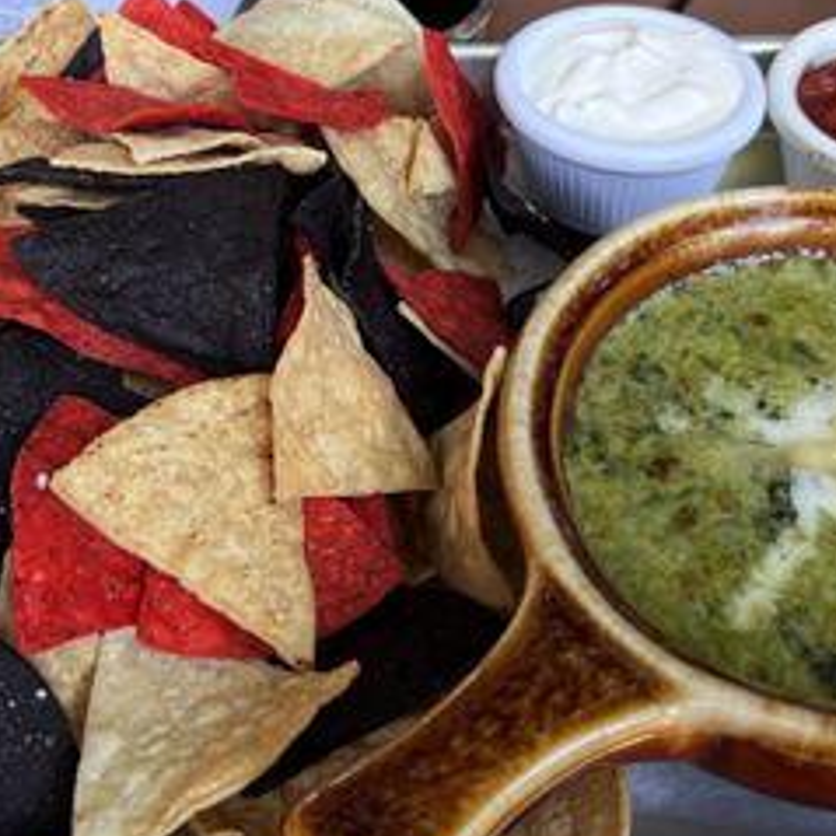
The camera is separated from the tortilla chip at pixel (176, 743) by 481 mm.
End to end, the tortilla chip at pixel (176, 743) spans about 70 mm.
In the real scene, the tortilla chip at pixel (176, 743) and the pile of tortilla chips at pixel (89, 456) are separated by 68 mm, point to point.
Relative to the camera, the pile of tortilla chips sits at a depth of 501 mm.
